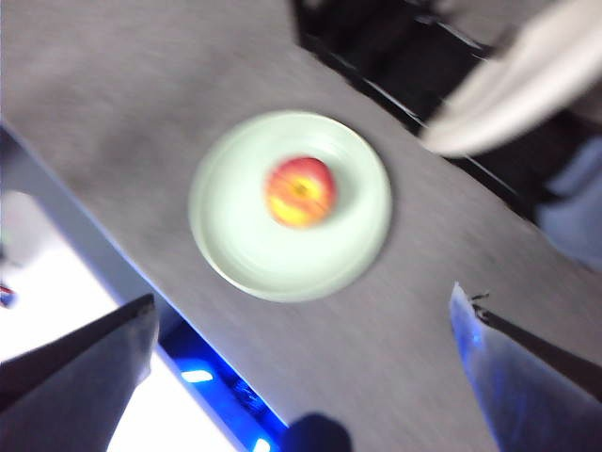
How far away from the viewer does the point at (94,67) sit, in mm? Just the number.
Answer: 510
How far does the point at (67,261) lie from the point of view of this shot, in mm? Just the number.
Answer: 464
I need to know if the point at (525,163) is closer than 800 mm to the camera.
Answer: Yes
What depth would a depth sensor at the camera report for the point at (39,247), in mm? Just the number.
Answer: 470
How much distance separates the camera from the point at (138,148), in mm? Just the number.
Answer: 483
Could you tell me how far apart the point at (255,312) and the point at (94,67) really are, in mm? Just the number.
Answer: 352
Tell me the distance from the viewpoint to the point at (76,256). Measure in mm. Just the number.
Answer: 465
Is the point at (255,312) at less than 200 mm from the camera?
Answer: No
